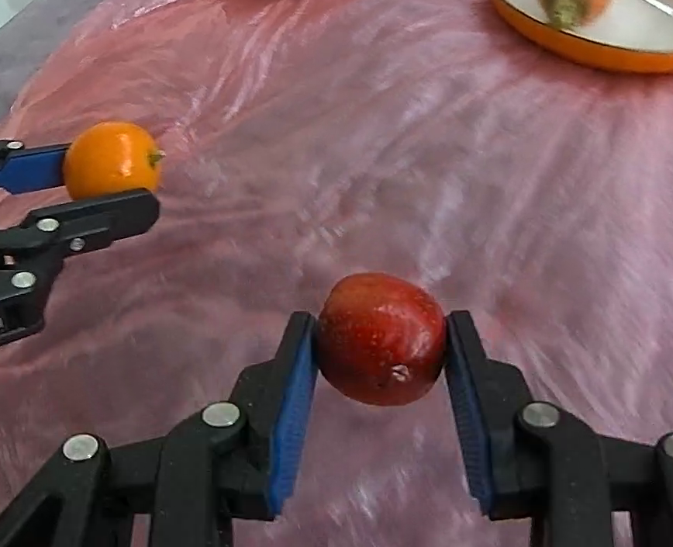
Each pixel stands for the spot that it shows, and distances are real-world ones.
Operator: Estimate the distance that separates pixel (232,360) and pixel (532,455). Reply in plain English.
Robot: Pixel (532,455) lies at a distance from pixel (232,360) of about 13.2 cm.
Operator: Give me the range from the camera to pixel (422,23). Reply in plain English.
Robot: The distance between the lens and pixel (422,23) is 26.1 cm.
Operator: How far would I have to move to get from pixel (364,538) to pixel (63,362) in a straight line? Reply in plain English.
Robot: In the real scene, pixel (364,538) and pixel (63,362) are separated by 15.5 cm, point to point.
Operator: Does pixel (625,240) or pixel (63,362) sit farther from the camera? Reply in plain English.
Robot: Comparing how far pixel (625,240) and pixel (63,362) are from the camera, the farther is pixel (63,362).
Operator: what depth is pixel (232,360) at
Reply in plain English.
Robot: From the viewpoint of this photo, pixel (232,360) is 18.3 cm away.
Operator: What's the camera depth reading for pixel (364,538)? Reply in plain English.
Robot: Looking through the camera, pixel (364,538) is about 14.3 cm away.
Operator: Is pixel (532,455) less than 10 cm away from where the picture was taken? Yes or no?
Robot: yes
